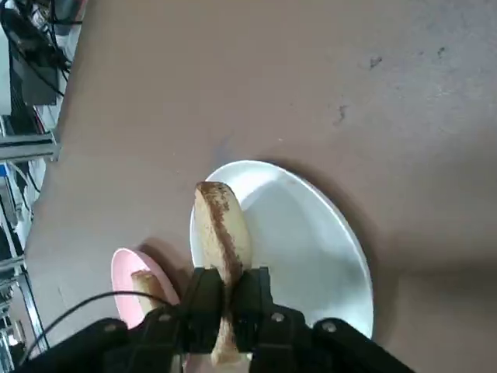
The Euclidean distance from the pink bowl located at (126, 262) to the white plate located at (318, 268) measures 35 cm.
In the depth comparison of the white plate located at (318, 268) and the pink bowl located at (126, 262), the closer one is the white plate.
